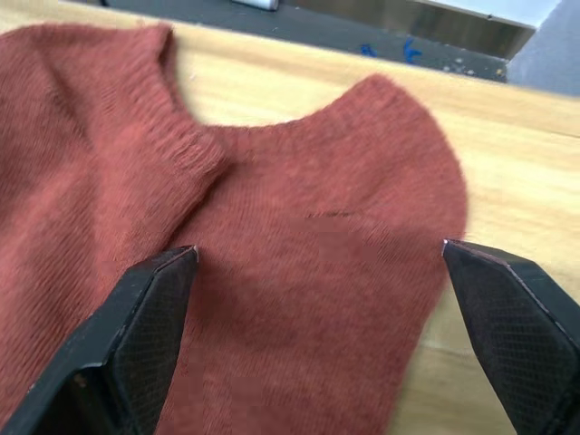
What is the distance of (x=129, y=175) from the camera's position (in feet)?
0.350

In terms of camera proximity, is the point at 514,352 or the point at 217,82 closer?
the point at 514,352

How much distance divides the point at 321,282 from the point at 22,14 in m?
0.160

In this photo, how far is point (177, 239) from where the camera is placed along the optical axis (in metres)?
0.106

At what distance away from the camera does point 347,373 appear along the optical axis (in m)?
0.097

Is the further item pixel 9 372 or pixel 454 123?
pixel 454 123

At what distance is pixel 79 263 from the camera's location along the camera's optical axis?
10.0 cm

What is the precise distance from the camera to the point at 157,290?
0.072 m

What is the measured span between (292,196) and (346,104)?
0.041 meters

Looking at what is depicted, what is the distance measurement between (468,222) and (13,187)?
14.7 centimetres

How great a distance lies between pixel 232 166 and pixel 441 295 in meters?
0.077

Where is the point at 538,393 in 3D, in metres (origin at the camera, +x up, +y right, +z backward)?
(-0.033, 0.046, -0.065)

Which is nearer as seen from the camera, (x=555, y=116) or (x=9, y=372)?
(x=9, y=372)

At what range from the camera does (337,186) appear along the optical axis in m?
0.116

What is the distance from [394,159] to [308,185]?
0.102ft

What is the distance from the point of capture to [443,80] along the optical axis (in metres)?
0.136

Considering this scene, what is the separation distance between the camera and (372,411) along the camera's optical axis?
9.5 centimetres

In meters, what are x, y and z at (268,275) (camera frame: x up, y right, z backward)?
(-0.018, -0.006, -0.104)

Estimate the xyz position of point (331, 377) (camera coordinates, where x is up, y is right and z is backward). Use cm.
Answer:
(-4.5, 1.1, -9.7)

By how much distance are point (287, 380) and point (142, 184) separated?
0.070m

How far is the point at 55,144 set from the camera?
4.41 inches
